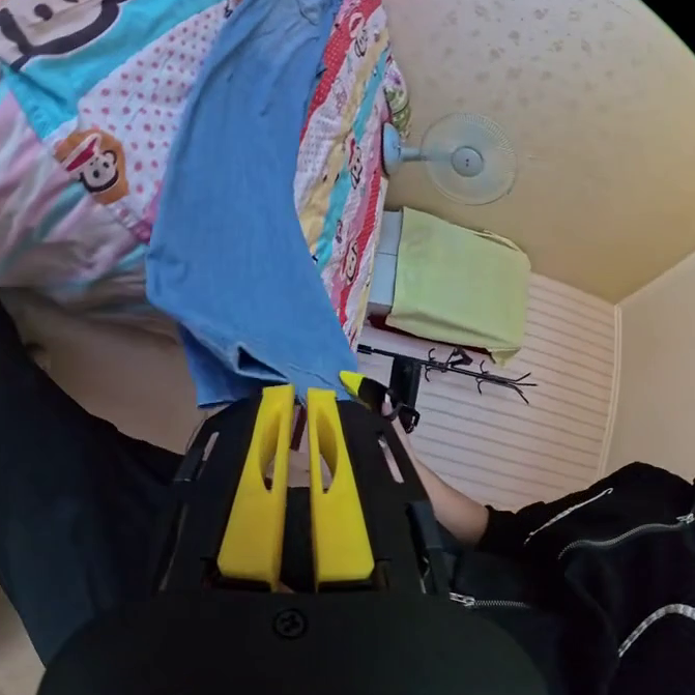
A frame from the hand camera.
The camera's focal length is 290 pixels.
Seen from the camera, the point at column 366, row 468 lies at a depth of 0.08 metres.
From the viewpoint of this photo, the point at column 109, row 260 is 0.24 metres away.
As the crow flies, the point at column 469, row 350 to the point at column 429, row 389 is 0.41 metres.
distance from the point at column 474, row 481 to the point at column 109, row 260 is roughly 2.42 metres
